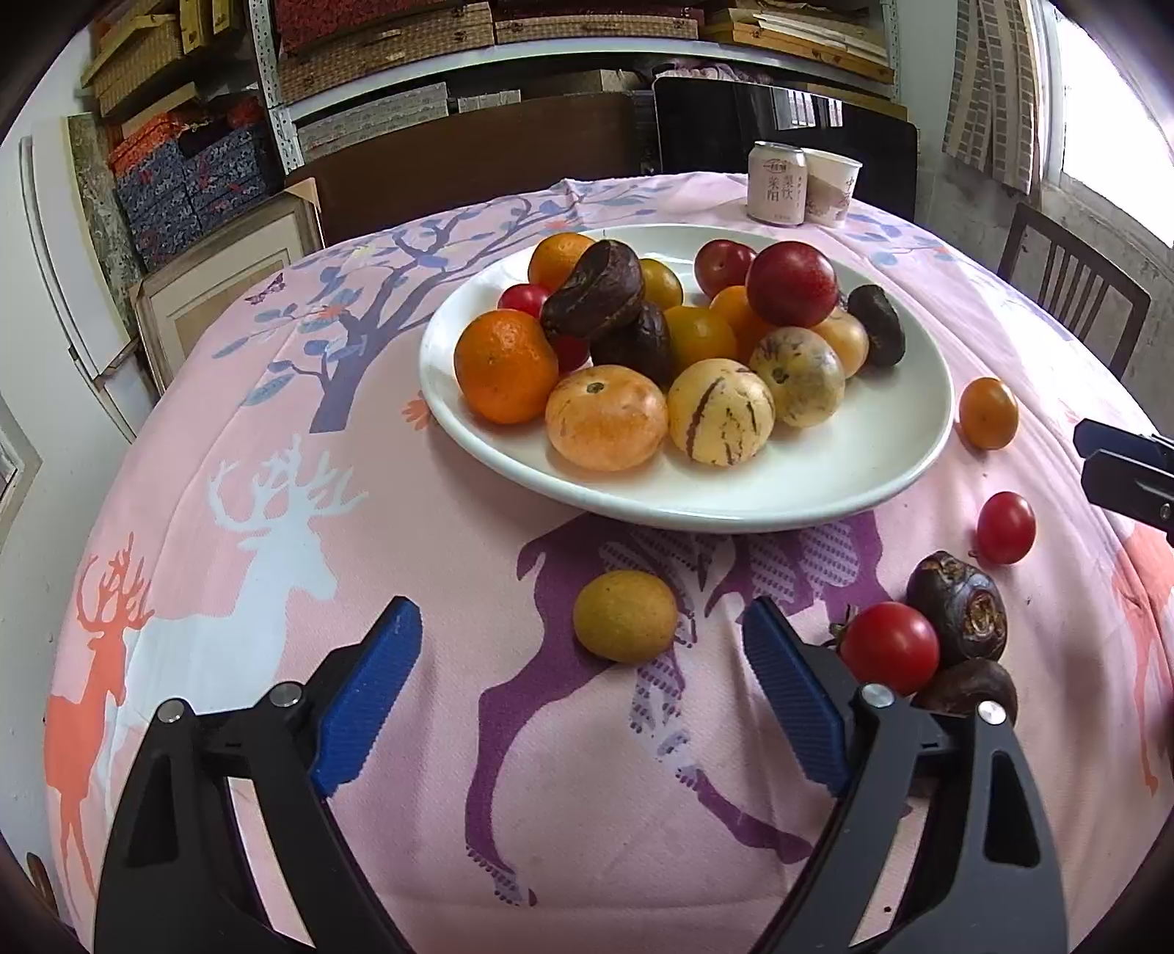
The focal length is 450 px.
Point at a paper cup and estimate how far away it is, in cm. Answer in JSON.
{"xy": [833, 173], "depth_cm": 33.4}
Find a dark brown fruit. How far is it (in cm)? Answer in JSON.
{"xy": [601, 296], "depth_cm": 14.9}
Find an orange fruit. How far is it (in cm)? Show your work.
Position in the image: (503, 359)
Edge pixels: (461, 390), (550, 345)
Size in pixels = √((550 − 461)² + (390 − 345)²) = 100 px
Real size ≈ 3.7 cm
Depth = focal length × real size / size in pixels = 450 × 3.7 / 100 = 16.6 cm
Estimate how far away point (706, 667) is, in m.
0.123
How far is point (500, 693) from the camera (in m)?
0.122
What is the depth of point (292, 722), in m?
0.061
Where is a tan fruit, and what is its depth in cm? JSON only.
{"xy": [719, 405], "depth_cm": 14.4}
